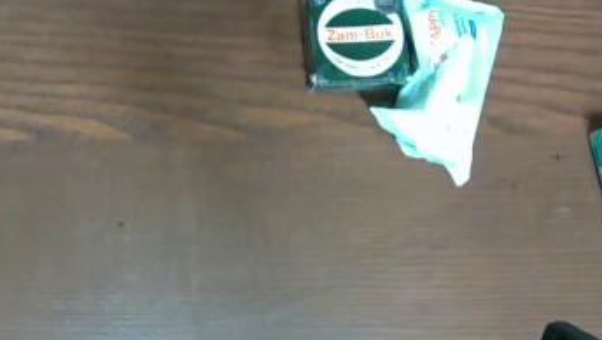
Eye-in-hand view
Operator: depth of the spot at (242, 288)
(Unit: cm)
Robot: 35.5 cm
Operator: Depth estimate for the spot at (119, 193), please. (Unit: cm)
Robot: 34.9 cm
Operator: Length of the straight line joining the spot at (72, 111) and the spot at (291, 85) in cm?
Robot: 14.3 cm
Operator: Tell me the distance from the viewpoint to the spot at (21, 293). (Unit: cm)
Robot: 33.1 cm
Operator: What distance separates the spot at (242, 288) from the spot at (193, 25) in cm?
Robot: 17.4 cm
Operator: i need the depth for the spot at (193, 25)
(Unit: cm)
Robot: 37.2 cm
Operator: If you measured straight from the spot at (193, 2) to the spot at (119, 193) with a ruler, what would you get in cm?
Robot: 13.6 cm
